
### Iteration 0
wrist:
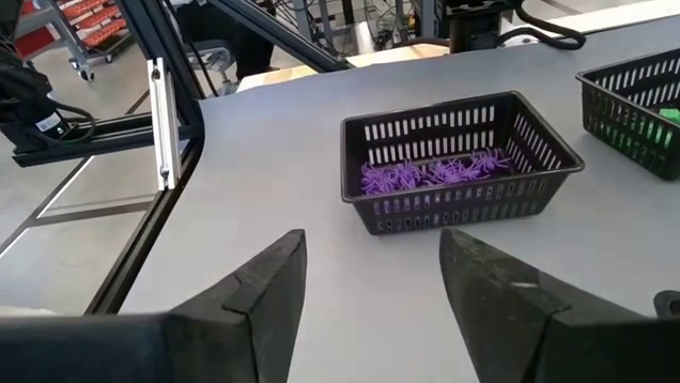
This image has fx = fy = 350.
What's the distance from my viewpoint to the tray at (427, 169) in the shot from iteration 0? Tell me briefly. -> 31.0cm.

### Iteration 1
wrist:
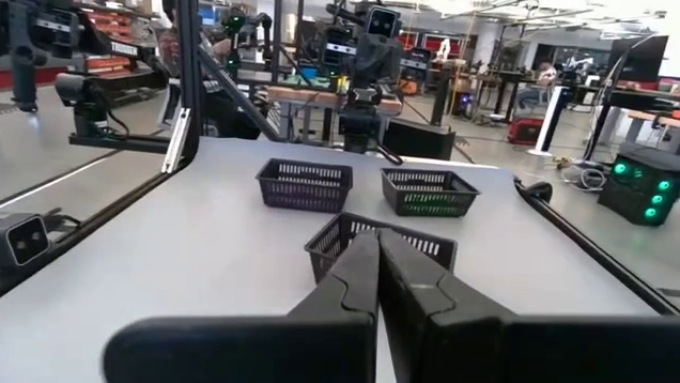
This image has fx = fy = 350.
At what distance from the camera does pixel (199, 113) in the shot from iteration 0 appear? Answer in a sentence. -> I'd say 43.6cm.
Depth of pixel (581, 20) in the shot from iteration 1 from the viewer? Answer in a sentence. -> I'd estimate 353.3cm.
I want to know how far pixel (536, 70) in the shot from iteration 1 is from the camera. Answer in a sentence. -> The camera is 384.5cm from pixel (536, 70) in the shot from iteration 1.
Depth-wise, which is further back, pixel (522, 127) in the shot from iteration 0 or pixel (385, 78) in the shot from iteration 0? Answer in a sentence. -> Pixel (385, 78) in the shot from iteration 0 is further.
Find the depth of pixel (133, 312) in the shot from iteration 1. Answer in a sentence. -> The depth is 33.0cm.
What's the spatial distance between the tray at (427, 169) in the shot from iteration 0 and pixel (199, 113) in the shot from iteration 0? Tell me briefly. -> 29.4cm or so.
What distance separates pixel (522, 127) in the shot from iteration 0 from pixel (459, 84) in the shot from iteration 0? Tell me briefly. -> 15.8cm or so.
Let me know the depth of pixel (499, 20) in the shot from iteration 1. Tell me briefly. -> 377.1cm, roughly.
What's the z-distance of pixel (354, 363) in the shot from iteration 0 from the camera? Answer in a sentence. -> That's 20.9cm.
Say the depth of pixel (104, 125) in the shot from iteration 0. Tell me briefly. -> Roughly 50.9cm.
